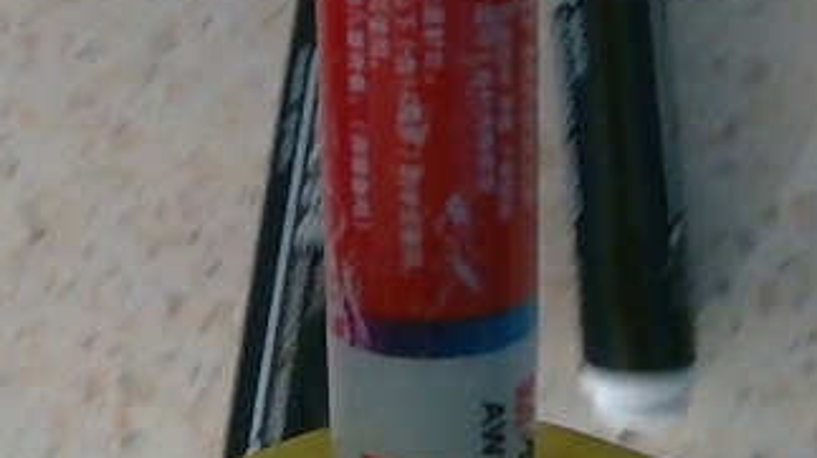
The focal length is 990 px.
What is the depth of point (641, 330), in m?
0.125
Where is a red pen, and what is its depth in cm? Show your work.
Location: (426, 1)
Endpoints: (320, 104), (537, 102)
Size in pixels = √((537 − 320)² + (104 − 102)²) = 217 px
Real size ≈ 1.4 cm
Distance from the camera = focal length × real size / size in pixels = 990 × 1.4 / 217 = 6.4 cm
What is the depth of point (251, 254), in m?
0.152
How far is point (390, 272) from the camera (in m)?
0.063
